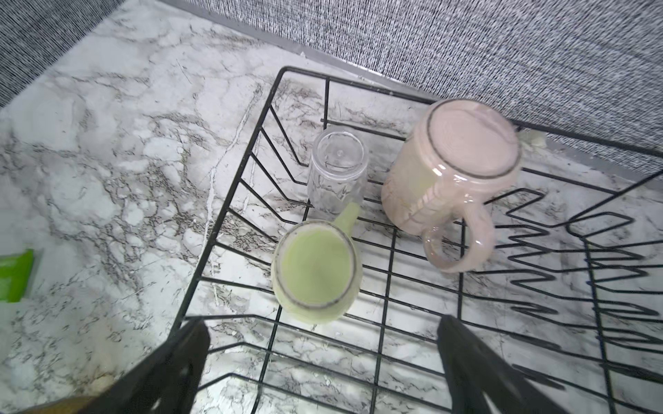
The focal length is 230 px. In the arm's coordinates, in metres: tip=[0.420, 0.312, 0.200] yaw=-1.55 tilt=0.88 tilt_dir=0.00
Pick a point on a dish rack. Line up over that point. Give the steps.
Dish rack: pixel (549, 304)
Going straight down, the gripper lands at: (317, 322)
Gap right in the picture ~ 0.275 m
Gap up in the picture ~ 0.009 m
Picture right, in the arm's axes = (cos(yaw), sin(yaw)) = (cos(-1.55), sin(-1.55)) = (0.021, -1.000)
Picture up, in the arm's axes = (-sin(yaw), cos(yaw)) = (1.000, 0.021)
Move = gap right * picture right + gap up * picture up = 0.275 * (0.021, -1.000) + 0.009 * (1.000, 0.021) = (0.015, -0.275) m
New position = tip + move = (0.420, 0.312) + (0.015, -0.275) = (0.435, 0.037) m
Distance to move = sqrt(0.015**2 + (-0.275)**2) = 0.275 m
Lined up already (within 0.02 m)? 0.275 >= 0.02, so no
